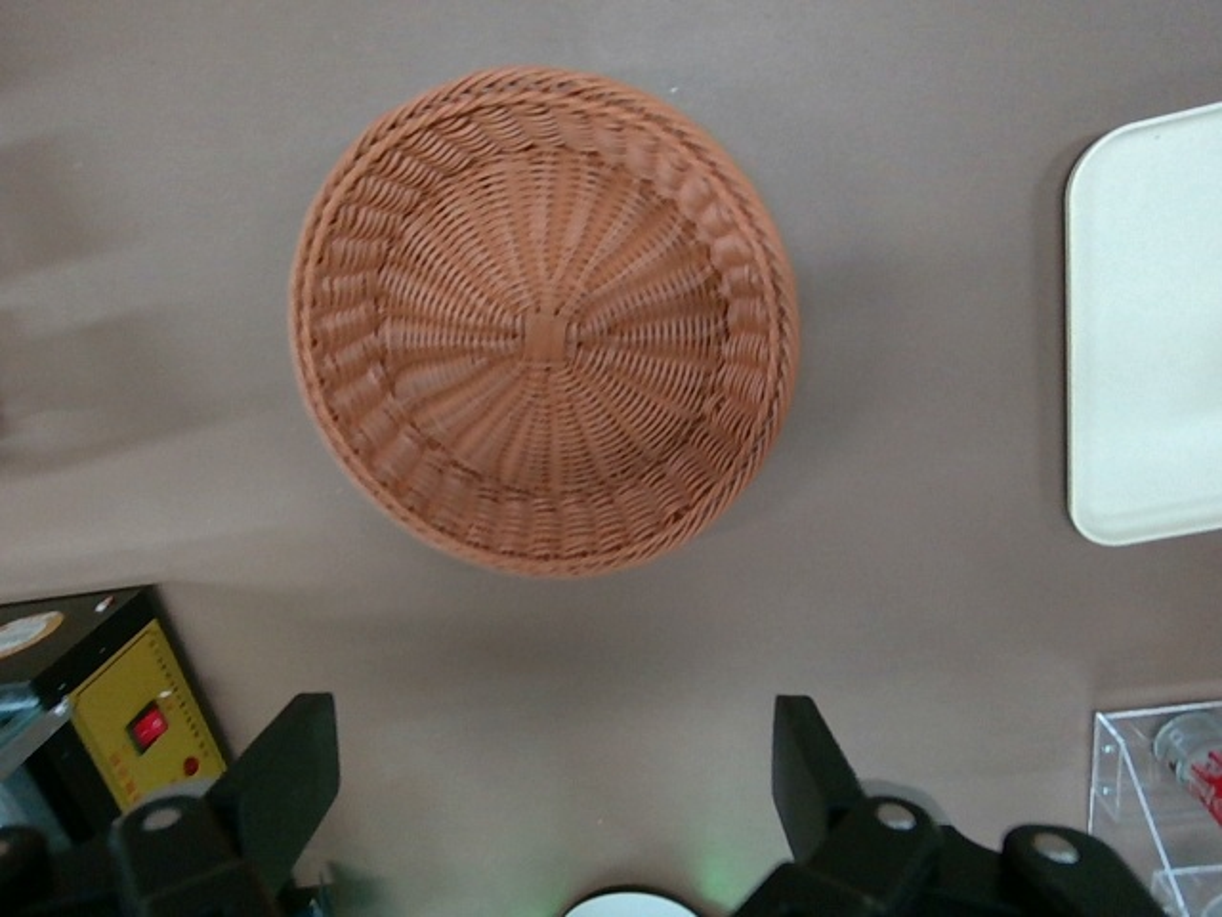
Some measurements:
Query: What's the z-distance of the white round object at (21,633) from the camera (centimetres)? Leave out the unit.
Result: 52.2
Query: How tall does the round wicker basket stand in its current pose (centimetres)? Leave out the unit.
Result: 6.0
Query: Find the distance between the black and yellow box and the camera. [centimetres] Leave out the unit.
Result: 49.8
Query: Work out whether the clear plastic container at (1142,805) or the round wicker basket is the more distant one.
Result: clear plastic container
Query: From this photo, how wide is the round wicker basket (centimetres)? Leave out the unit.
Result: 28.7
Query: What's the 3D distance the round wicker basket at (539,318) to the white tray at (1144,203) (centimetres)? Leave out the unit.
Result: 35.9
